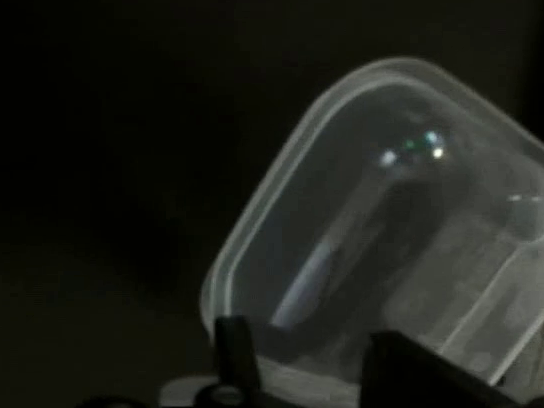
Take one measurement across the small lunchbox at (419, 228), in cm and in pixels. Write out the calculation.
True size: about 8.1 cm
Edge pixels: (322, 374), (498, 110)
Size in the image = sqrt((498 - 322)^2 + (374 - 110)^2) = 317 px
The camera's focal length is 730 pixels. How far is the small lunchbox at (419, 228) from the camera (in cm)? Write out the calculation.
Distance from the camera = focal length * true size / size in the image = 730 * 8.1 / 317 = 18.7 cm
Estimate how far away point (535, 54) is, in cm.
18.7
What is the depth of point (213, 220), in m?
0.18
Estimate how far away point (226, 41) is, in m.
0.15
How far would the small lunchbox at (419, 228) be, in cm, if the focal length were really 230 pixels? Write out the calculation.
Distance from the camera = focal length * true size / size in the image = 230 * 8.1 / 317 = 5.9 cm
